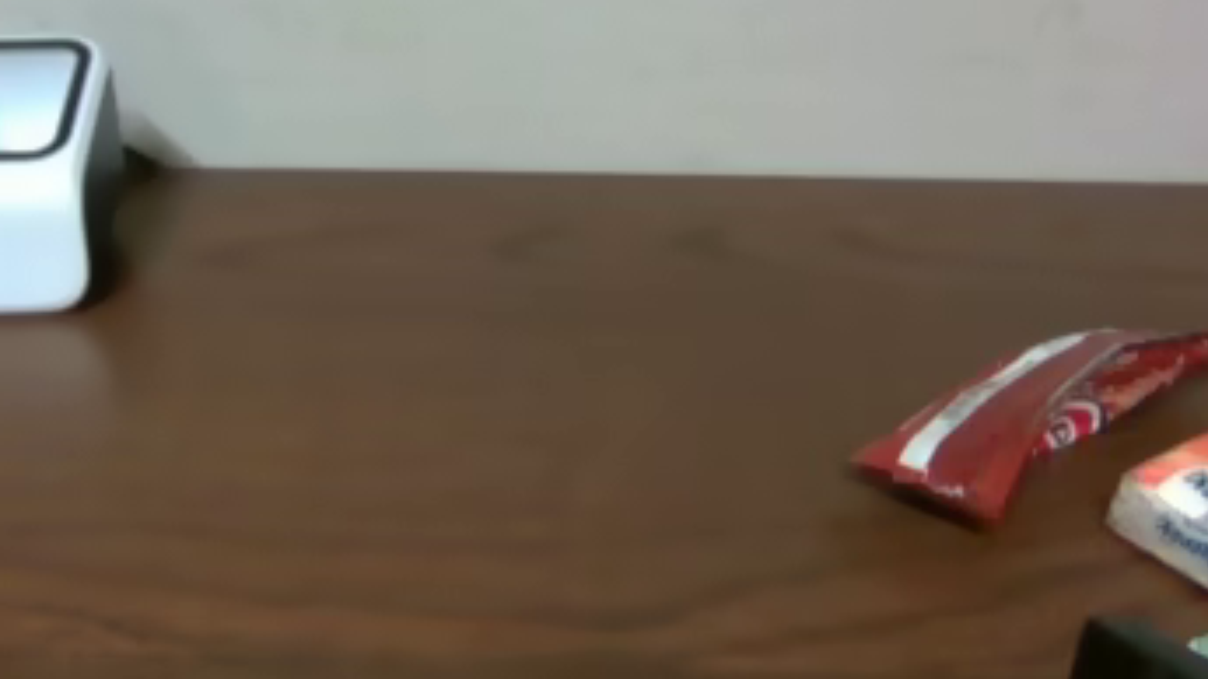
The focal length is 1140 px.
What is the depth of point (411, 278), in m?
0.519
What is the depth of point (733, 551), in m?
0.361
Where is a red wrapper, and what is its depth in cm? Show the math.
Location: (1045, 400)
Opposite edges: (1009, 357), (1068, 444)
Apparent size = √((1068 - 1009)² + (444 - 357)²) = 105 px
Physical size ≈ 3.5 cm
Distance from the camera = focal length × physical size / apparent size = 1140 × 3.5 / 105 = 38.0 cm
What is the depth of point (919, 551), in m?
0.360
